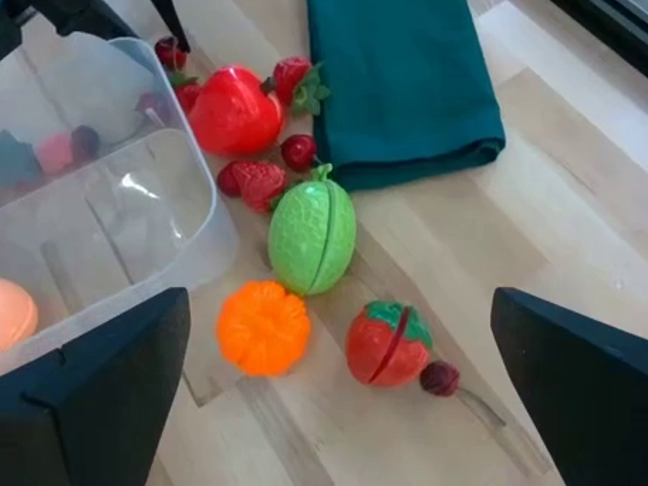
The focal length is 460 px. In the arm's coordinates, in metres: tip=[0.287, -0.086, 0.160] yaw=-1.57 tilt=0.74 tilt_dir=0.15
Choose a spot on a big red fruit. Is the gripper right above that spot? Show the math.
Big red fruit: pixel (390, 341)
Where the gripper would land: (370, 362)
Gap right in the picture ≈ 0.010 m
Gap up in the picture ≈ 0.010 m
Picture right, in the arm's axes = (cos(yaw), sin(yaw)) = (cos(-1.57), sin(-1.57)) = (0.001, -1.000)
Picture up, in the arm's axes = (-sin(yaw), cos(yaw)) = (1.000, 0.001)
Move = gap right × picture right + gap up × picture up = 0.010 × (0.001, -1.000) + 0.010 × (1.000, 0.001) = (0.010, -0.010) m
New position = tip + move = (0.287, -0.086) + (0.010, -0.010) = (0.297, -0.096) m
Distance to move = √(0.010² + (-0.010)²) = 0.014 m
Lined up (within 0.02 m)? 0.014 < 0.02, so yes
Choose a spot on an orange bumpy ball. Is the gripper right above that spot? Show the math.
Orange bumpy ball: pixel (263, 321)
Where the gripper would land: (370, 362)
Gap right in the picture ≈ -0.056 m
Gap up in the picture ≈ 0.022 m
Picture right, in the arm's axes = (cos(yaw), sin(yaw)) = (cos(-1.57), sin(-1.57)) = (0.001, -1.000)
Picture up, in the arm's axes = (-sin(yaw), cos(yaw)) = (1.000, 0.001)
Move = gap right × picture right + gap up × picture up = -0.056 × (0.001, -1.000) + 0.022 × (1.000, 0.001) = (0.022, 0.056) m
New position = tip + move = (0.287, -0.086) + (0.022, 0.056) = (0.309, -0.030) m
Distance to move = √(0.022² + 0.056²) = 0.060 m
Lined up (within 0.02 m)? 0.060 ≥ 0.02, so no
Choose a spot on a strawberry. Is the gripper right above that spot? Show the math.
Strawberry: pixel (260, 175)
Where the gripper would land: (370, 362)
Gap right in the picture ≈ -0.062 m
Gap up in the picture ≈ 0.113 m
Picture right, in the arm's axes = (cos(yaw), sin(yaw)) = (cos(-1.57), sin(-1.57)) = (0.001, -1.000)
Picture up, in the arm's axes = (-sin(yaw), cos(yaw)) = (1.000, 0.001)
Move = gap right × picture right + gap up × picture up = -0.062 × (0.001, -1.000) + 0.113 × (1.000, 0.001) = (0.113, 0.062) m
New position = tip + move = (0.287, -0.086) + (0.113, 0.062) = (0.400, -0.024) m
Distance to move = √(0.113² + 0.062²) = 0.129 m
Lined up (within 0.02 m)? 0.129 ≥ 0.02, so no
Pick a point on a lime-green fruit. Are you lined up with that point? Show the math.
Lime-green fruit: pixel (314, 220)
Where the gripper would land: (370, 362)
Gap right in the picture ≈ -0.027 m
Gap up in the picture ≈ 0.075 m
Picture right, in the arm's axes = (cos(yaw), sin(yaw)) = (cos(-1.57), sin(-1.57)) = (0.001, -1.000)
Picture up, in the arm's axes = (-sin(yaw), cos(yaw)) = (1.000, 0.001)
Move = gap right × picture right + gap up × picture up = -0.027 × (0.001, -1.000) + 0.075 × (1.000, 0.001) = (0.075, 0.027) m
New position = tip + move = (0.287, -0.086) + (0.075, 0.027) = (0.362, -0.059) m
Distance to move = √(0.075² + 0.027²) = 0.080 m
Lined up (within 0.02 m)? 0.080 ≥ 0.02, so no
